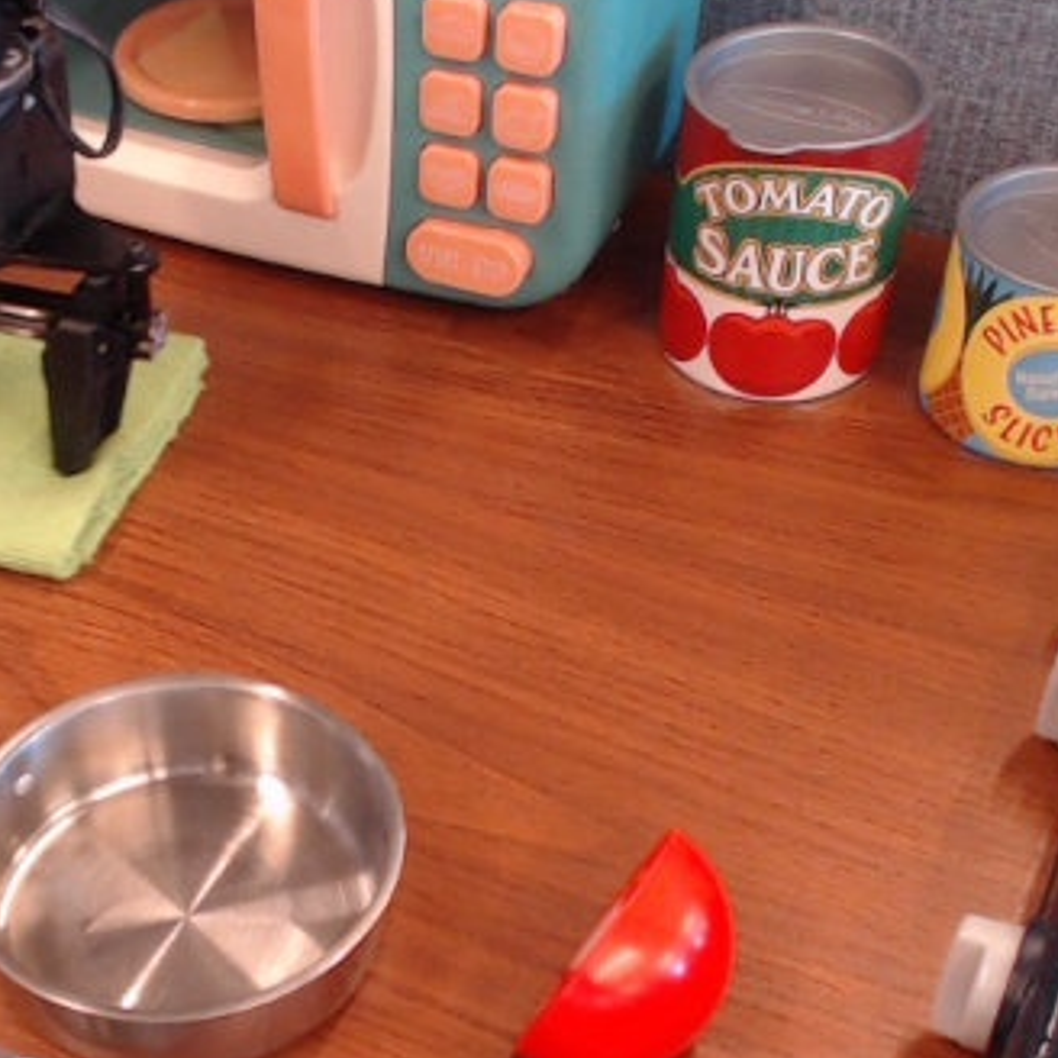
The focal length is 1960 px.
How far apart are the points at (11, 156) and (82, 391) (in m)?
0.062
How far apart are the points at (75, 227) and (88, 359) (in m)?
0.035
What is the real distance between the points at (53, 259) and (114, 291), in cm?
1.9
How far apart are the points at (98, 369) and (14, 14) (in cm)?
8.9
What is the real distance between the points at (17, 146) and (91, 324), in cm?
4.7
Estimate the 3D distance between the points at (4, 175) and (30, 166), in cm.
1.4
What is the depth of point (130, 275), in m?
0.504
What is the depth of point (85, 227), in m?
0.511
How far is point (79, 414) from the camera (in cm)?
52.5
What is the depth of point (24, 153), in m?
0.500
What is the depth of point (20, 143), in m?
0.498
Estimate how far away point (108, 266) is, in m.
0.499
